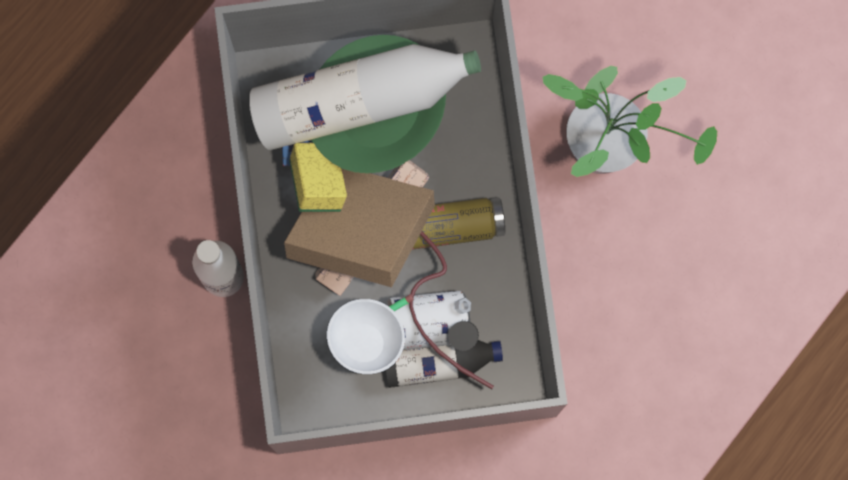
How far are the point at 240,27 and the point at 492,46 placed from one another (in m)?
0.383

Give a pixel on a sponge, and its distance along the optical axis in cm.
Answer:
(316, 180), 292.9 cm

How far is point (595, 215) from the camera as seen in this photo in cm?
312.0

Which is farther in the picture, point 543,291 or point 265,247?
point 265,247

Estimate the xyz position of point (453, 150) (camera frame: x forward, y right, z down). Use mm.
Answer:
(3131, 43, -130)

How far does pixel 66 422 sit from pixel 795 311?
1056 millimetres

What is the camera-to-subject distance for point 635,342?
309.1 centimetres

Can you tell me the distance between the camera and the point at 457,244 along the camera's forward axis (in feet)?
10.200

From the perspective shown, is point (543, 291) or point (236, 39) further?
point (236, 39)

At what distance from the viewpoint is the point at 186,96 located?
10.318ft

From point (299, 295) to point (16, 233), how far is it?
0.963 meters

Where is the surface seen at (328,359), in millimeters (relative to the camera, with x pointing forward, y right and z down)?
(3081, -137, 171)

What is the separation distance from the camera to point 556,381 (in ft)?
9.420

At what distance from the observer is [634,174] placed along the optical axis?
10.270 ft

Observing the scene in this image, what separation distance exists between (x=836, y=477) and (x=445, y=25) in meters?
1.207

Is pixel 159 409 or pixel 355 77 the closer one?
pixel 355 77

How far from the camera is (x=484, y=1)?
3.060m

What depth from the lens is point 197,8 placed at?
3.946 meters
